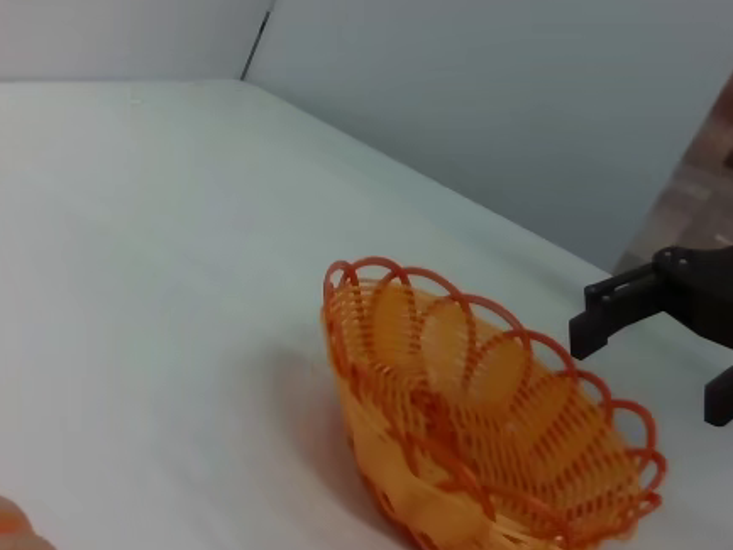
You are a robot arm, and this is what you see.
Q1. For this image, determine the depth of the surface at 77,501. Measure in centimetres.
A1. 29.9 centimetres

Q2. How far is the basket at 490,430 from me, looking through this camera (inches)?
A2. 17.4 inches

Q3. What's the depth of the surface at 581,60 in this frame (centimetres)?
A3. 82.1 centimetres

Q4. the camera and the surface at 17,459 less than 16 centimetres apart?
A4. nope

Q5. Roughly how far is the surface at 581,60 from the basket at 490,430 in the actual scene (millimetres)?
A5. 458 millimetres

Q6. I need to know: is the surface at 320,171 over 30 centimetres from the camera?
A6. yep

